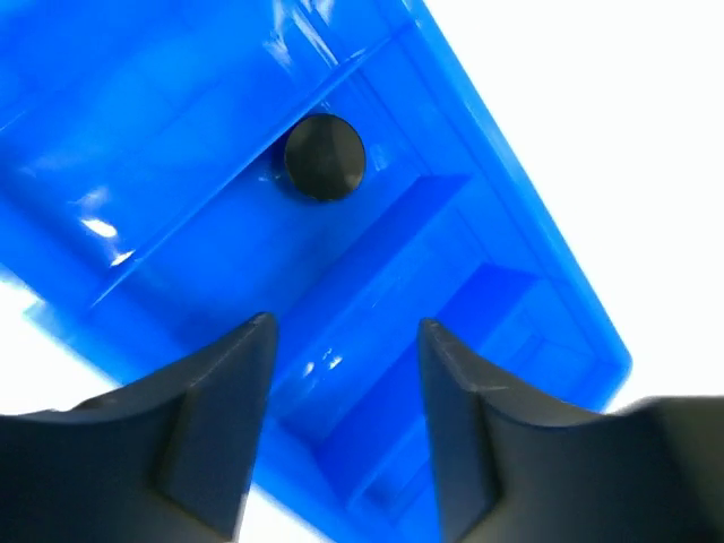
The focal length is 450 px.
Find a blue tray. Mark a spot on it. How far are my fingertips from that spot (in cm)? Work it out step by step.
Where the fingertips would meet: at (343, 325), depth: about 14.9 cm
Blue tray: at (92, 221), depth: about 21.5 cm
Ahead = object depth - fingertip depth = 21.5 - 14.9 = 6.6 cm
Right of the fingertips: about -12.6 cm
Down from the fingertips: about -4.3 cm
Distance = sqrt(ahead^2 + right^2 + down^2) = sqrt(6.6^2 + (-12.6)^2 + (-4.3)^2) = 14.9 cm
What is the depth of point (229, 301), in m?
0.250
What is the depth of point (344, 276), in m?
0.249
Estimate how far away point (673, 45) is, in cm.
37.6
